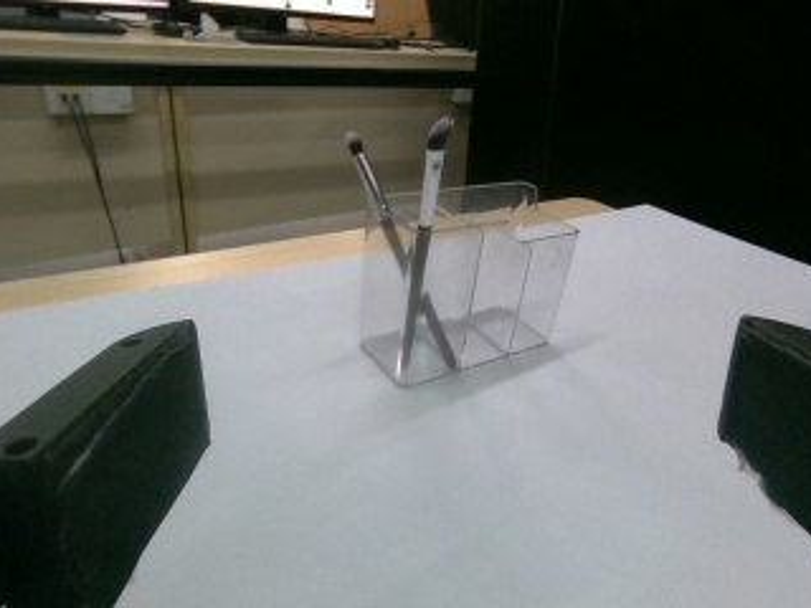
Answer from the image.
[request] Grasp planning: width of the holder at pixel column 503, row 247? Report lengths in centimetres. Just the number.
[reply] 13.2
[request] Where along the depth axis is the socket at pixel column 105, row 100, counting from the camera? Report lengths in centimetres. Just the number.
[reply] 122.4
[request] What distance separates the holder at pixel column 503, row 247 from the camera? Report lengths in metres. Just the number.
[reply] 0.316
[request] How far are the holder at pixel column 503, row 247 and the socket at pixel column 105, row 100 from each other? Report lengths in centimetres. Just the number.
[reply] 124.3
